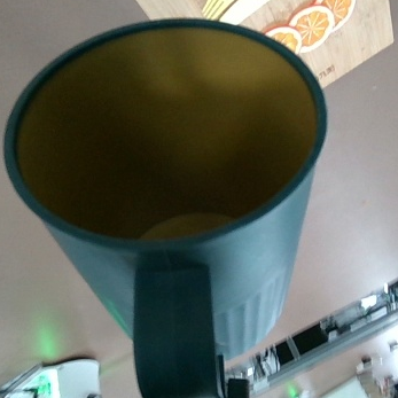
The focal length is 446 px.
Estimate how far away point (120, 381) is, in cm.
132.0
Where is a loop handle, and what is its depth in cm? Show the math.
Pixel: (176, 331)
Opposite edges: (134, 348), (214, 342)
Size in the image = sqrt((214 - 134)**2 + (348 - 342)**2) = 80 px
Actual size ~ 1.8 cm
Depth = focal length * actual size / size in the image = 446 * 1.8 / 80 = 10.0 cm
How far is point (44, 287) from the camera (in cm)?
76.6
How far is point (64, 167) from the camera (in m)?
0.136
